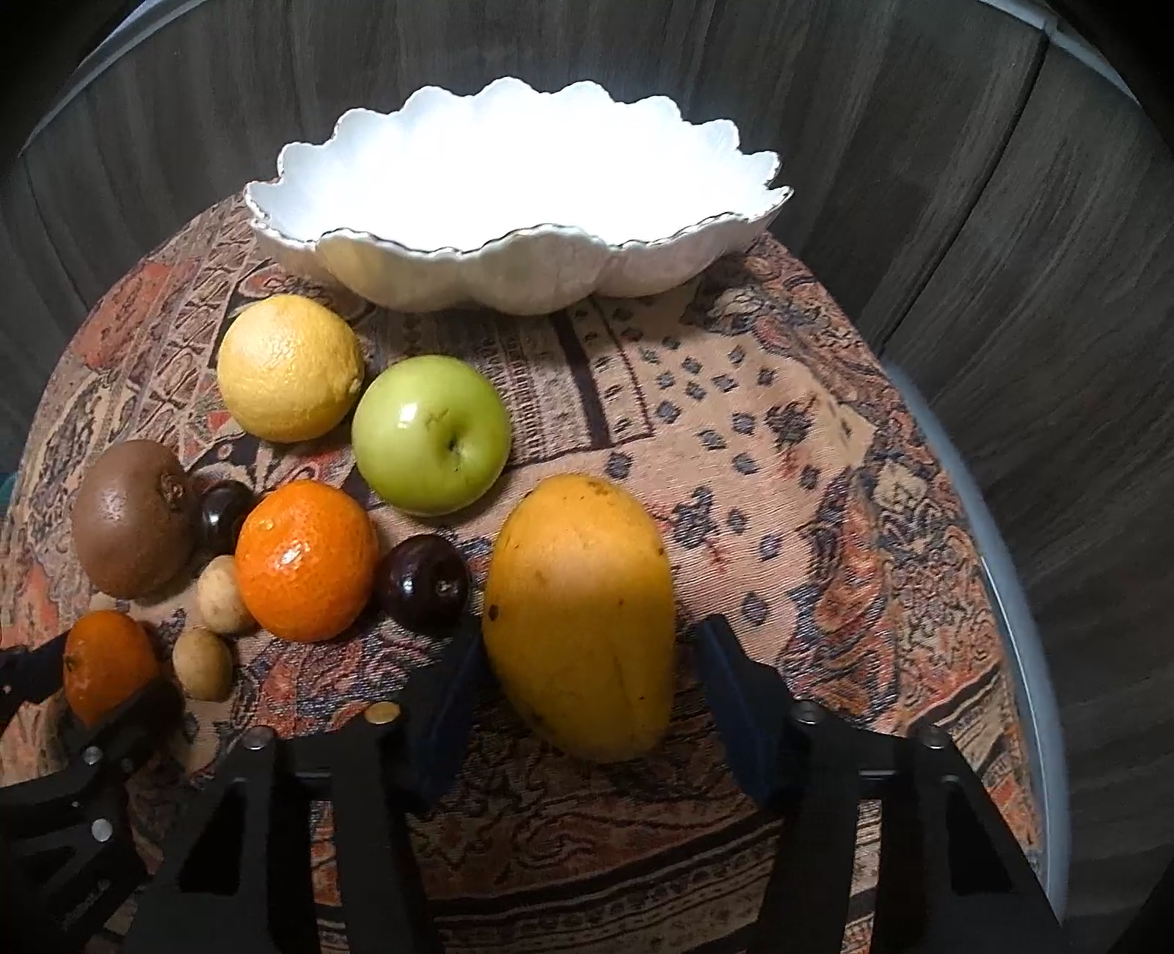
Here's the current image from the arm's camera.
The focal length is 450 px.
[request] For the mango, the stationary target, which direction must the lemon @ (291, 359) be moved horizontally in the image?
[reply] right
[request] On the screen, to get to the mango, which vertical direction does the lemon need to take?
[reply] down
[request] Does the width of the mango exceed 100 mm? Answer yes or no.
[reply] no
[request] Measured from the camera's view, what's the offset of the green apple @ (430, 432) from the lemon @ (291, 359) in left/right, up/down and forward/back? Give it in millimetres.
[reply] right by 54, down by 28, back by 3
